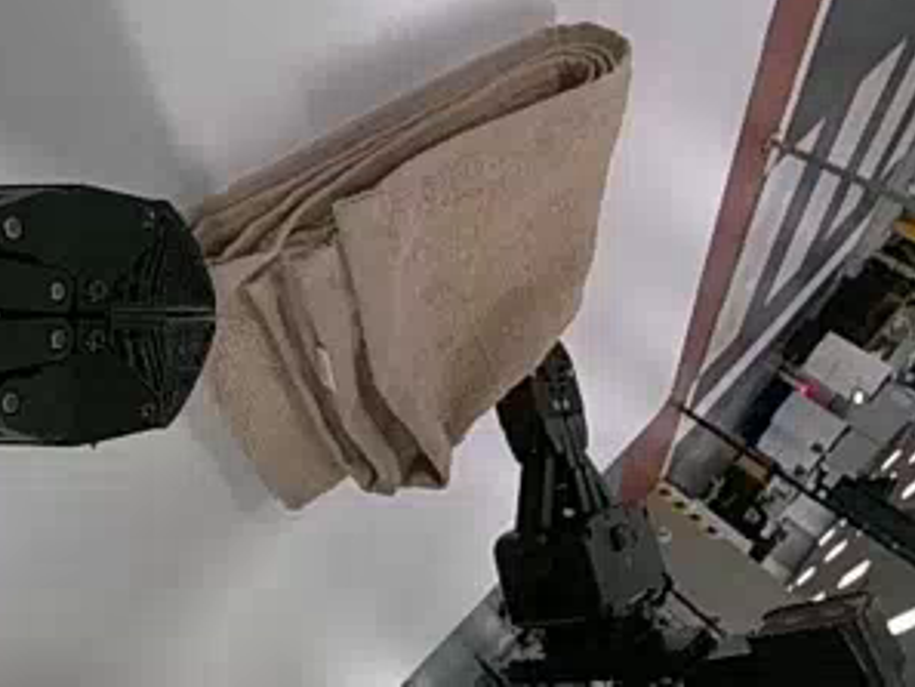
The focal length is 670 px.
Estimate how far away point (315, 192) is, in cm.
22.6
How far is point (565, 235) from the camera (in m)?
0.321
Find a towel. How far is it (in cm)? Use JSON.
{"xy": [398, 247], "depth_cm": 25.3}
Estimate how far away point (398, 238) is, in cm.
25.1
